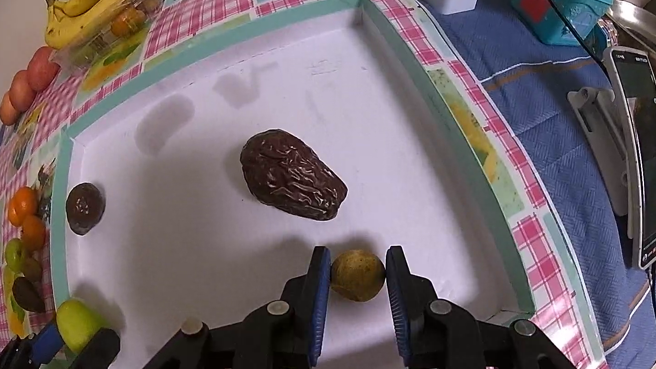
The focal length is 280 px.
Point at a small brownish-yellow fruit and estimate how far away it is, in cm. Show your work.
Position in the image: (359, 276)
Opposite edges: (357, 248), (357, 302)
Size in the image = 302 - 248 = 54 px
True size ≈ 2.4 cm
Distance from the camera = focal length × true size / size in the image = 280 × 2.4 / 54 = 12.4 cm
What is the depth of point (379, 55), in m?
0.182
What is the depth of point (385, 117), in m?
0.167
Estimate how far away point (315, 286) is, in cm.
8.8
